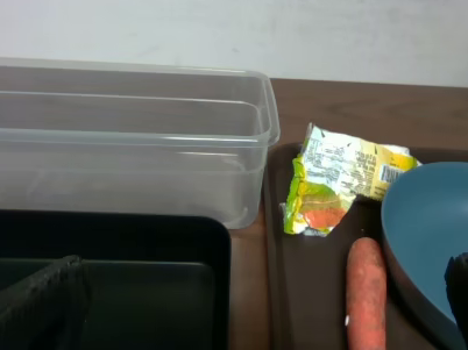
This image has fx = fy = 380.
Looking down the gripper's axis, the fingertips are behind the black tray near (157, 257) by 148 millimetres.
To grasp the black tray near (157, 257), the jaws have to slide left.
